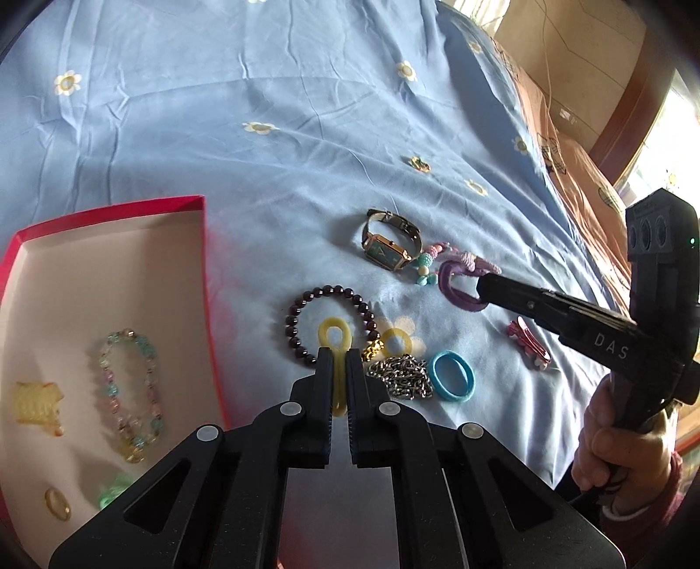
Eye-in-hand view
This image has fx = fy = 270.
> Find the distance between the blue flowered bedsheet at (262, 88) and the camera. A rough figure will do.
about 31 cm
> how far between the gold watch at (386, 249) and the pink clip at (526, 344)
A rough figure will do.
about 16 cm
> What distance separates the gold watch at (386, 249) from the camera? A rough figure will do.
about 22 cm
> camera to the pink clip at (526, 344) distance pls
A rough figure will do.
about 20 cm
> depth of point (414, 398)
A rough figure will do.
about 16 cm
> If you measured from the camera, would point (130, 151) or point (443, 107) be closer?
point (130, 151)
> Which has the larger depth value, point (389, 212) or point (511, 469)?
point (389, 212)
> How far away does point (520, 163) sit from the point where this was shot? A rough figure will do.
about 47 cm
